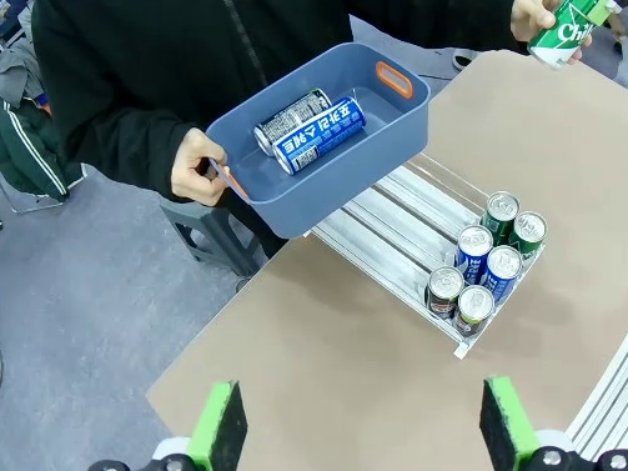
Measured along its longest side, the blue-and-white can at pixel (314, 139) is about 13.4 cm.
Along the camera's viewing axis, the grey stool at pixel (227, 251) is 162.8 cm out.
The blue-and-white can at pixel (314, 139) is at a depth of 59.8 cm.
